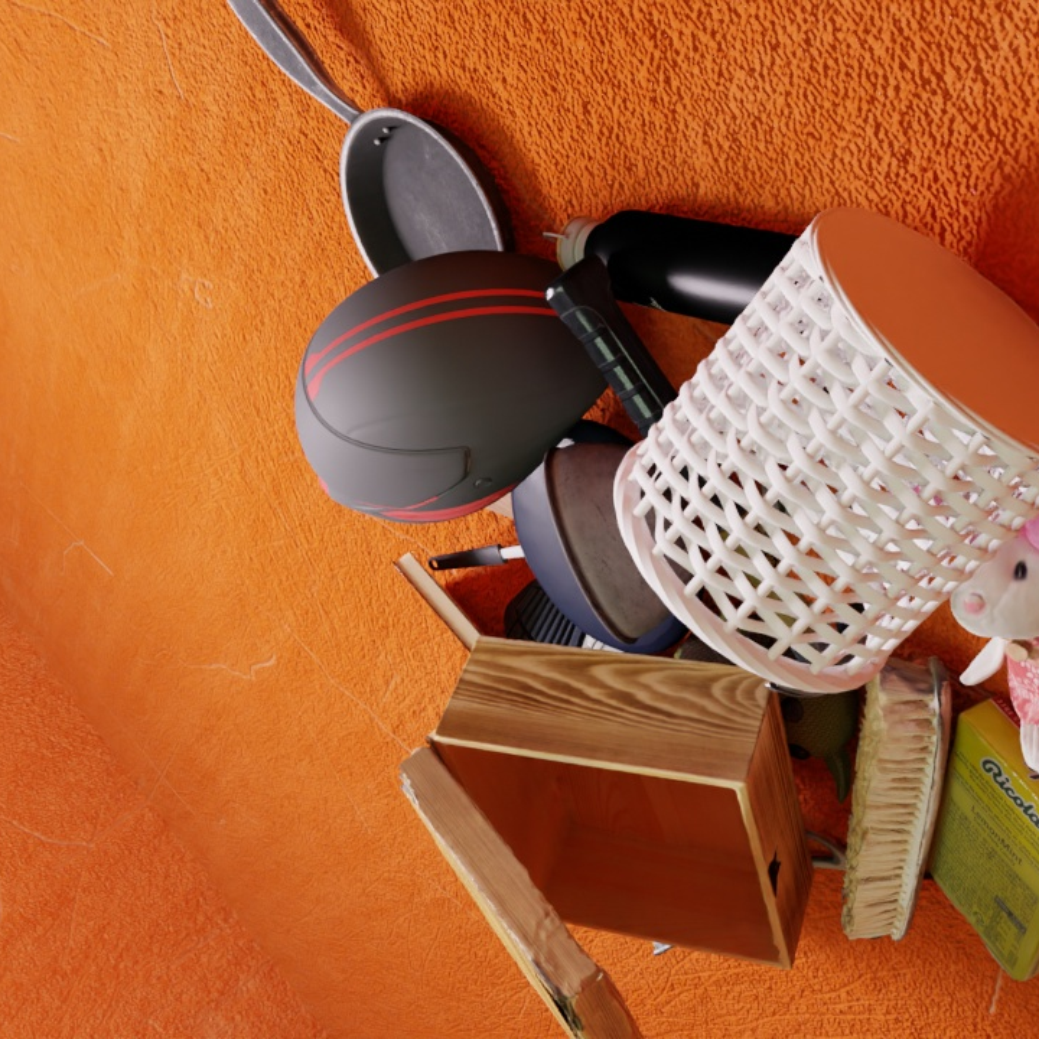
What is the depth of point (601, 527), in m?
0.86
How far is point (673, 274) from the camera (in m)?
0.82
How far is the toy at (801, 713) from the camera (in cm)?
101.1
